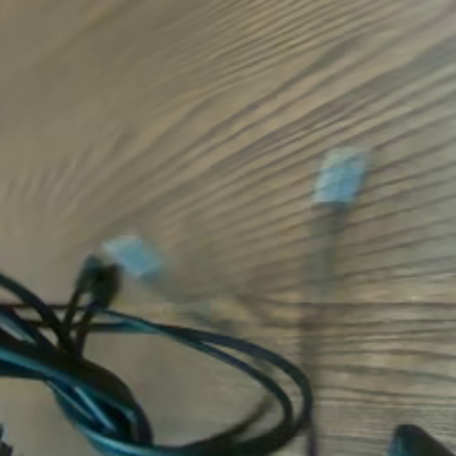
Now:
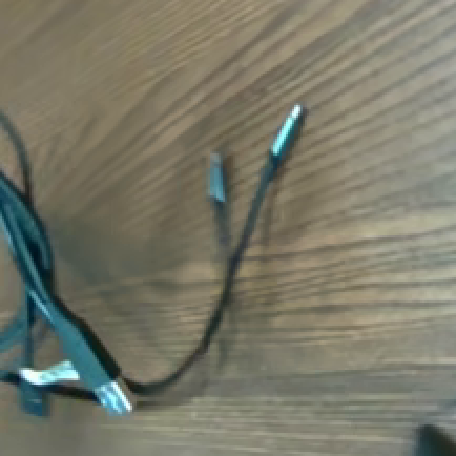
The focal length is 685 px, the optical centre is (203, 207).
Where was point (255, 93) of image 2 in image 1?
[301, 129]
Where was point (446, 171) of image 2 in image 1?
out of view
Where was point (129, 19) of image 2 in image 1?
[172, 34]
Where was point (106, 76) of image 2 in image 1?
[143, 91]
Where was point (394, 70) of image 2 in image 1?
out of view
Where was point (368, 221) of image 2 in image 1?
[414, 283]
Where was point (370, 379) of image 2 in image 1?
hidden
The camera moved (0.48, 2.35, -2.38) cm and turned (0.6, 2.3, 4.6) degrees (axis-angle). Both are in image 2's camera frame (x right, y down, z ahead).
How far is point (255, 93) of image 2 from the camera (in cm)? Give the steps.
Match in image 1: (301, 129)
Lens distortion: small
Without the rotation = (301, 129) rotated by (-0.6, -2.3, -4.6) degrees = (267, 130)
Shift in y = 130 - 93 = 37 px
Pixels from centre = 130 - 207 = -77 px
Depth = (focal length * move down - pixels from centre * move ahead) / shift = (685 * 2.35 - (-77) * (-2.38)) / 37 = (1609.75 - 183.26) / 37 = 1426.49 / 37 = 38.6 cm
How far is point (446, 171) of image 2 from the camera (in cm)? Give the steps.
Match in image 1: out of view, so can't triangulate
Depth by eye: about 30.8 cm
